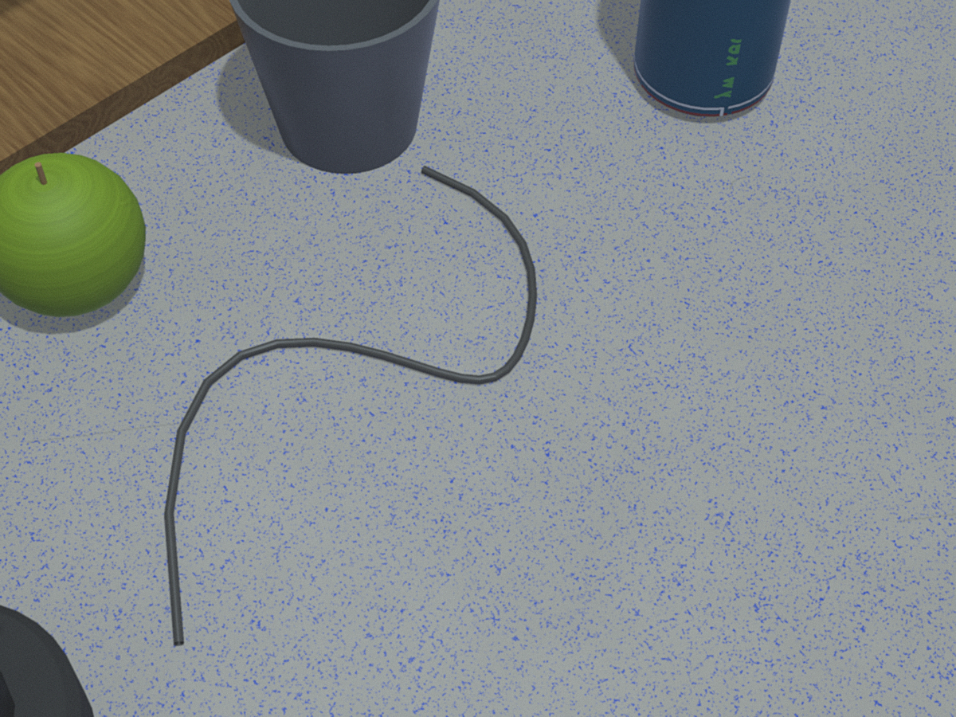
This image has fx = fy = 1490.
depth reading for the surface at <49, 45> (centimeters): 69.4
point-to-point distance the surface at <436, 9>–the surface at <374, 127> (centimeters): 5.9
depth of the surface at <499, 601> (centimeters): 54.2
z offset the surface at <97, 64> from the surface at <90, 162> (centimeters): 9.0
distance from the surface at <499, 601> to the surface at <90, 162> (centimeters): 24.0
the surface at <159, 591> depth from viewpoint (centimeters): 54.4
